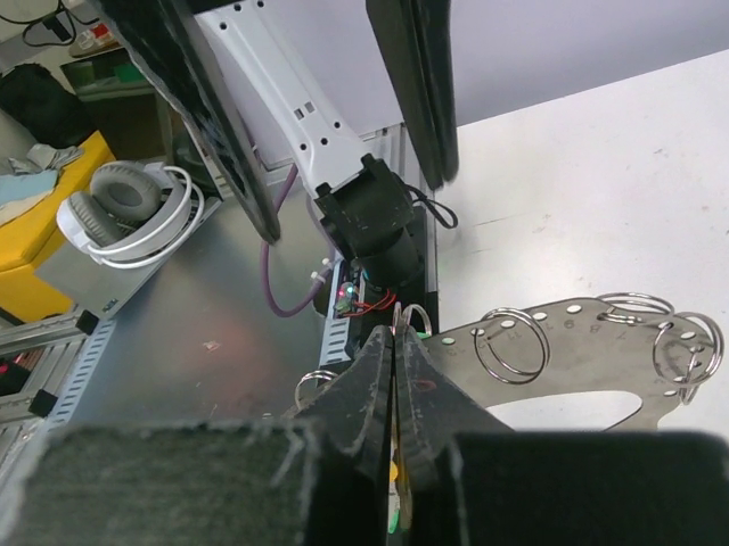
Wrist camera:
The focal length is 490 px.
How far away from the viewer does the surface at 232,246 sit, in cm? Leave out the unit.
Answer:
71.0
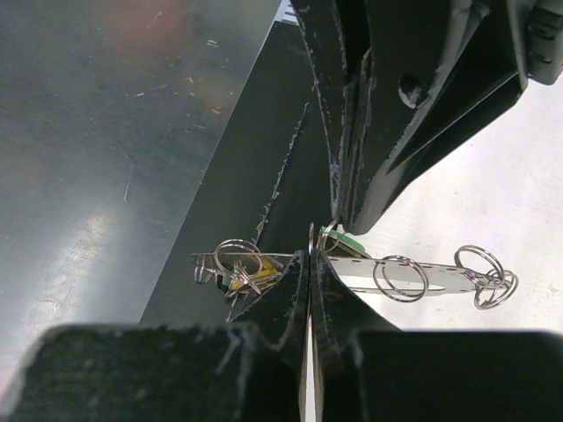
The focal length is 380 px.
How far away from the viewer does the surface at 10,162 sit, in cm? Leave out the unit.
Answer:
36.7
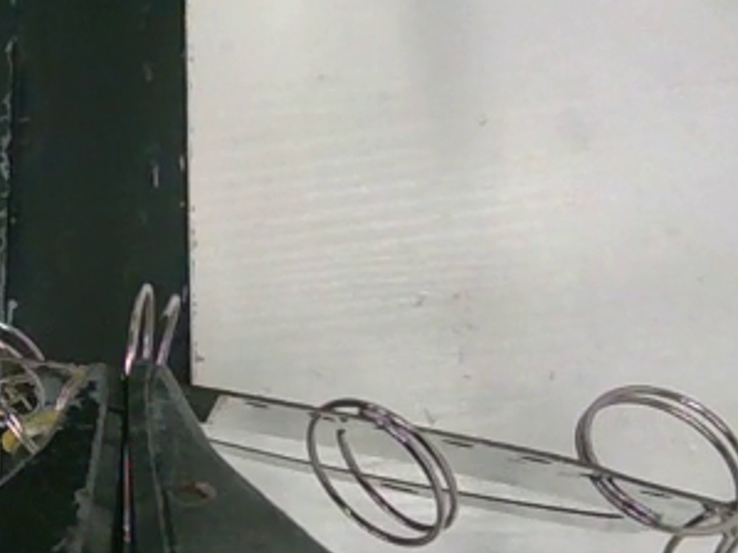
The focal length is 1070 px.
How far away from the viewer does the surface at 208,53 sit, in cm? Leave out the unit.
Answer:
35.6
